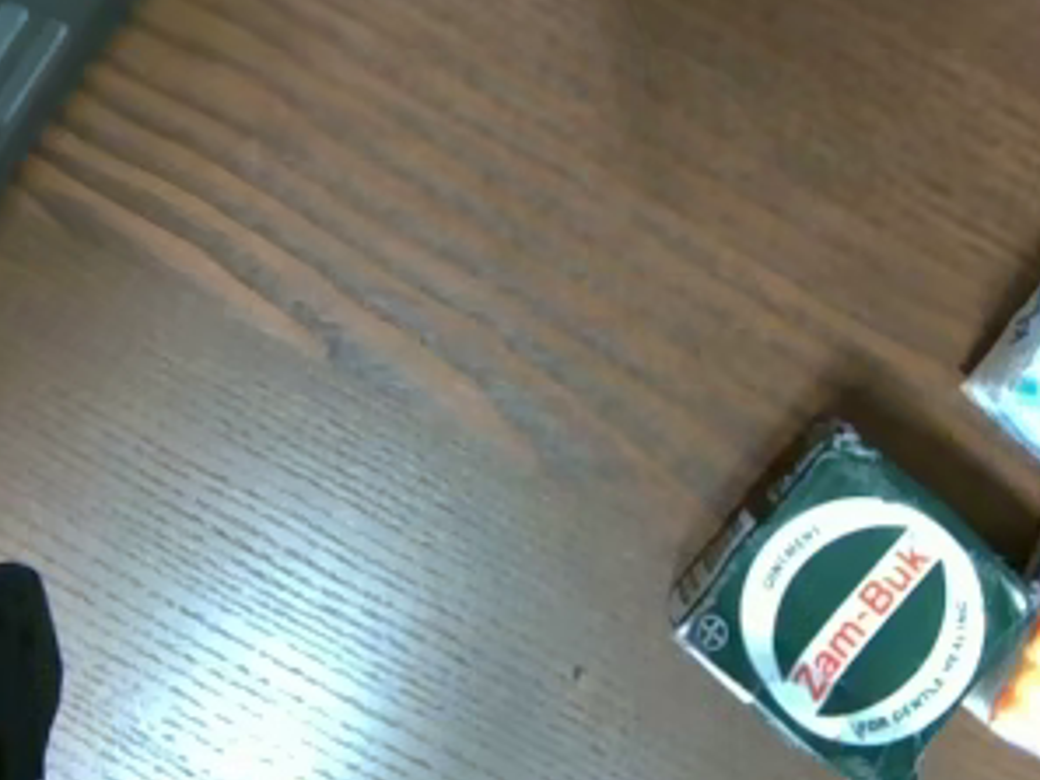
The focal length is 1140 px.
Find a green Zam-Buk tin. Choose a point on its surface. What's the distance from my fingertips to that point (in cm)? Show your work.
Where the fingertips would meet: pixel (585, 636), depth: about 9.5 cm
Green Zam-Buk tin: pixel (849, 603), depth: about 26.1 cm
Forward = object depth - fingertip depth = 26.1 - 9.5 = 16.6 cm
Right of the fingertips: about 5.9 cm
Down from the fingertips: about 5.1 cm
Total distance = sqrt(forward^2 + right^2 + down^2) = sqrt(16.6^2 + 5.9^2 + 5.1^2) = 18.3 cm
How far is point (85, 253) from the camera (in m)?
0.284
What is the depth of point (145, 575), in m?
0.283
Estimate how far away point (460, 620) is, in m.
0.284
